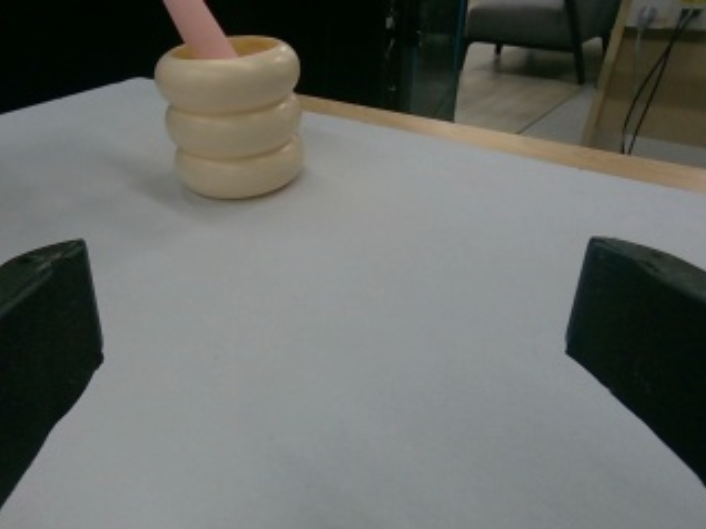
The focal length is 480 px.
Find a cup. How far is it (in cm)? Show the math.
Location: (232, 111)
Endpoints: (225, 61), (246, 198)
Size in the image = √((246 - 225)² + (198 - 61)²) = 139 px
True size ≈ 9.4 cm
Distance = focal length · true size / size in the image = 480 · 9.4 / 139 = 32.5 cm
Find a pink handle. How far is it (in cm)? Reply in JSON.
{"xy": [197, 27], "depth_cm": 31.5}
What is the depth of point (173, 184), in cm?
39.1
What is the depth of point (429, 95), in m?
1.817
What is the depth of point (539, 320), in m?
0.233
